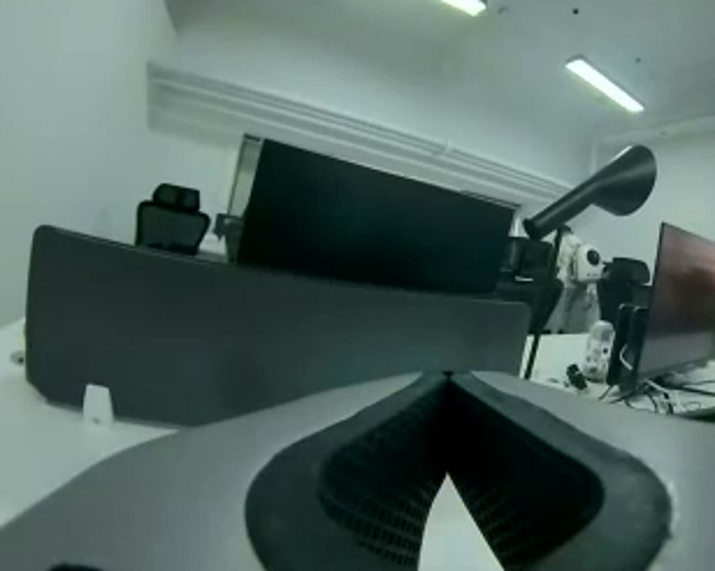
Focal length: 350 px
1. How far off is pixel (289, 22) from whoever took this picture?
276 cm
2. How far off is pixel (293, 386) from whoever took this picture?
54 cm
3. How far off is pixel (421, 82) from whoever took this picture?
314 cm
